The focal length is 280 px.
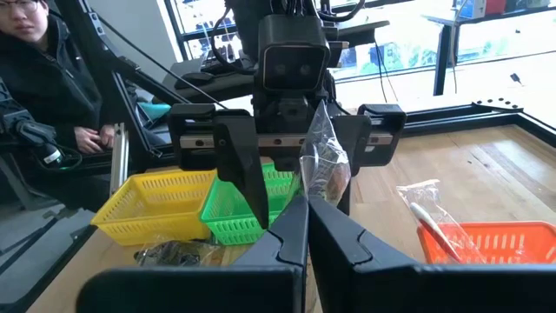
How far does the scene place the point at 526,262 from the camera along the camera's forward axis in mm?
249

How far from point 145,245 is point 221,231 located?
0.116 meters

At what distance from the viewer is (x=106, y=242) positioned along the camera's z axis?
40.6 cm

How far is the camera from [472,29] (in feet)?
9.393

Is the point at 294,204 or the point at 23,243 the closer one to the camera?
the point at 294,204

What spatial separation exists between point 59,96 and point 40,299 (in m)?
1.044

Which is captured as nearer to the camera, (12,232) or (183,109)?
(183,109)

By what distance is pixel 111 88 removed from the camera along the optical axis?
0.499 metres

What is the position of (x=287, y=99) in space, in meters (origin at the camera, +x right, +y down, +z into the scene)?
(0.003, -0.045, 0.223)

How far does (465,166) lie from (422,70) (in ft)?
10.401

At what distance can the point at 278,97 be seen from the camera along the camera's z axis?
0.731 ft

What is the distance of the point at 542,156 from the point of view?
417 millimetres

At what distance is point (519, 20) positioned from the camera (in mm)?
2772

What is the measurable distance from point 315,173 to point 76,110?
135.8 cm

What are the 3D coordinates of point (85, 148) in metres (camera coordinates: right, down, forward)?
(-0.827, -0.031, 1.159)

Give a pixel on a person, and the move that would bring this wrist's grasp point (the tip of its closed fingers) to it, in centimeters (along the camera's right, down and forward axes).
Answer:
(43, 79), offset (-92.2, -30.8, 94.4)

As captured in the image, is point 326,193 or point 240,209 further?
point 240,209

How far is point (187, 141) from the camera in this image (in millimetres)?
216
